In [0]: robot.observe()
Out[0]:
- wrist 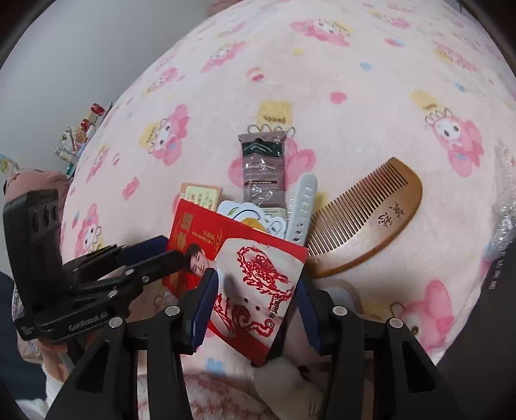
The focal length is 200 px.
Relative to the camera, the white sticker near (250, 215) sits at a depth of 13.6 cm.
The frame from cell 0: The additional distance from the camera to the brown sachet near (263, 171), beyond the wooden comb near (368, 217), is 4.0 cm.
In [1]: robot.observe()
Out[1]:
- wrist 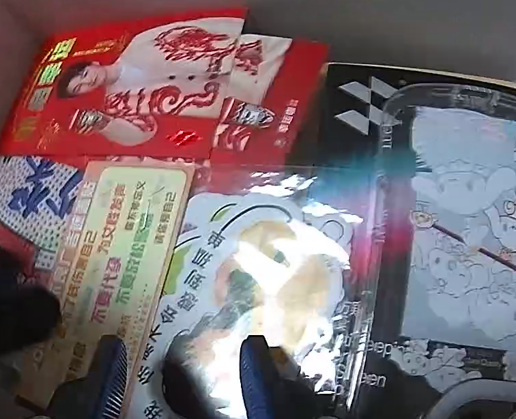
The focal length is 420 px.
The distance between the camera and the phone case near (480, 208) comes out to 12.3 cm.
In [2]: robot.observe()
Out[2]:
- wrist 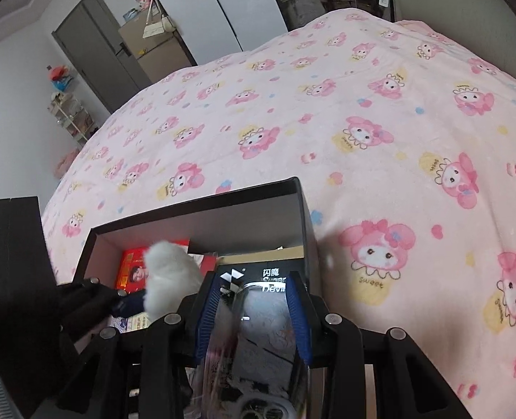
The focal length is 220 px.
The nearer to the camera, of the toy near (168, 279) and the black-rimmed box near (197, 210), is the toy.
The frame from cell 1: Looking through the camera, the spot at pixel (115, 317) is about 14.5 cm away.
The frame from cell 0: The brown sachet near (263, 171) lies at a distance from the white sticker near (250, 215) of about 4.3 cm.
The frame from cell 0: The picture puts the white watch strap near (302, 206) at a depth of 12.3 cm.
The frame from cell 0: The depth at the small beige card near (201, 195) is 17.6 cm.
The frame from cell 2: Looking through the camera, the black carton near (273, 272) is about 19.7 cm away.
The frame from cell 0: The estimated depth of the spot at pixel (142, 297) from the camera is 18.0 cm.
